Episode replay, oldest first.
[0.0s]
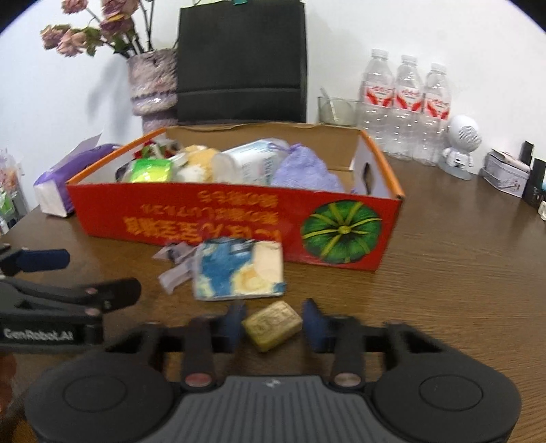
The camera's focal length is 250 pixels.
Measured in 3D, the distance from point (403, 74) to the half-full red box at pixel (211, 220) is 464 mm.
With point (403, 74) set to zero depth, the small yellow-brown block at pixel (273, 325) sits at -223 mm.
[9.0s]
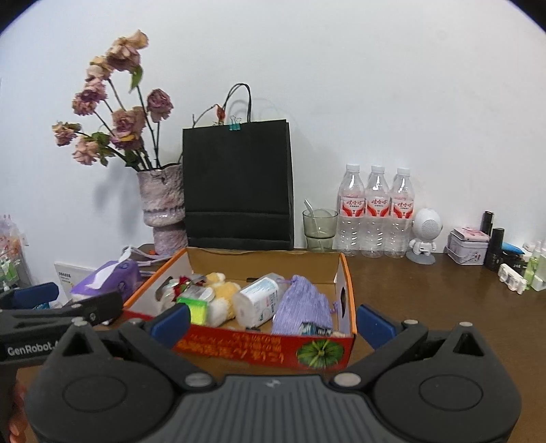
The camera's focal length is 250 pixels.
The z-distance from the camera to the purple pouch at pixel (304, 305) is 369 mm.
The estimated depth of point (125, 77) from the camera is 557 mm.
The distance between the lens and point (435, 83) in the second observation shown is 439 mm.
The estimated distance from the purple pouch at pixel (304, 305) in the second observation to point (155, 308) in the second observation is 250 mm.
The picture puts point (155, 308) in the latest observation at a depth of 393 mm.
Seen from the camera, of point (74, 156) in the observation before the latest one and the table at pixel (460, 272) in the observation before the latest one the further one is point (74, 156) in the observation before the latest one.
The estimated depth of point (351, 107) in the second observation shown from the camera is 516 mm.
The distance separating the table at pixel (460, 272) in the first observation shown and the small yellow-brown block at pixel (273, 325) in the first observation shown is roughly 189 mm.
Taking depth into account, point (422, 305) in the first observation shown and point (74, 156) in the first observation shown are 456 mm apart.
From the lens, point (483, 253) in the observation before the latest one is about 215 mm away.
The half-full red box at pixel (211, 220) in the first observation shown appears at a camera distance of 192 mm.
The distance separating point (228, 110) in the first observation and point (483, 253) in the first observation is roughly 463 mm.
